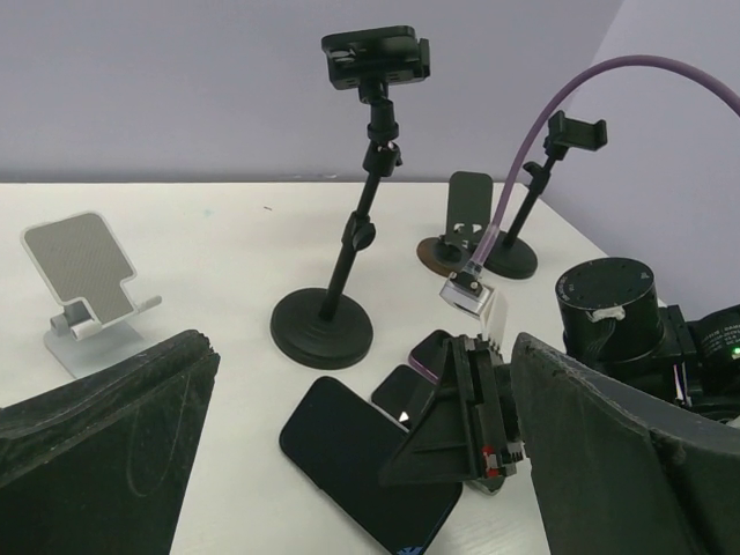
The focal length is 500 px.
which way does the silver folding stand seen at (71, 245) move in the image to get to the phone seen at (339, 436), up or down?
down

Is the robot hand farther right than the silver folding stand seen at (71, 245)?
yes

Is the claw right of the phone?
yes

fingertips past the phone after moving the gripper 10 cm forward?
yes

